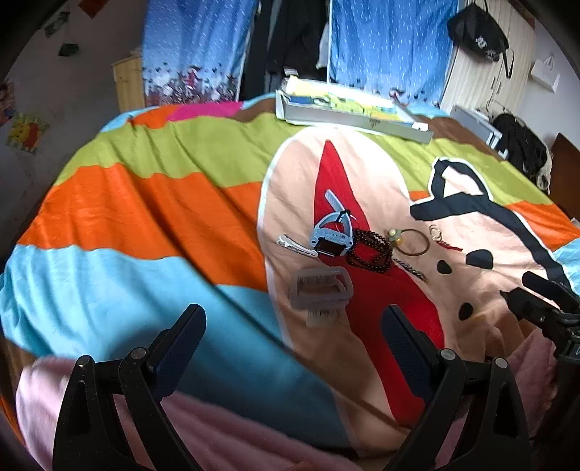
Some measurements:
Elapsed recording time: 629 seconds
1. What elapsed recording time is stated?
629 seconds
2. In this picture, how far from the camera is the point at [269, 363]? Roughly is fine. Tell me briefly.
18 centimetres.
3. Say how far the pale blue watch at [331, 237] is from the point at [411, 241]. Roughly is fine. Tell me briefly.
It comes to 16 centimetres.
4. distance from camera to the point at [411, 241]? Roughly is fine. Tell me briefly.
About 33 centimetres.
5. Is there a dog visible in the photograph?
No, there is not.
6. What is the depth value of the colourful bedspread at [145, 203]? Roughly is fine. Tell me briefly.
26 centimetres.
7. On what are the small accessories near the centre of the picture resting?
They are resting on the colourful bed cover.
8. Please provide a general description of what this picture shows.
A wide-angle view shows a bed with a colourful patterned cover, on which several small accessories are lying, with dark gripper fingers visible at the edges of the picture.
